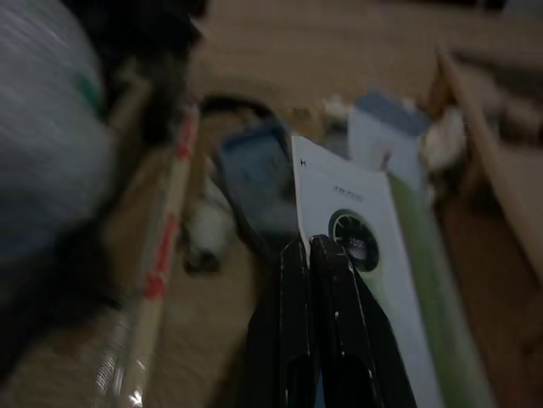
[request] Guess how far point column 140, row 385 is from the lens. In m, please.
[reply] roughly 0.126 metres
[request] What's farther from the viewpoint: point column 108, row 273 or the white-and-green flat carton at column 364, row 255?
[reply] point column 108, row 273
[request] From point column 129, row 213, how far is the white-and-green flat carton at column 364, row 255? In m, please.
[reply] roughly 0.124 metres
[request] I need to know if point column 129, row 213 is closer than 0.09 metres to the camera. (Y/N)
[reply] N
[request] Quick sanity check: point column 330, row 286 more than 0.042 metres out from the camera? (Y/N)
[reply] Y
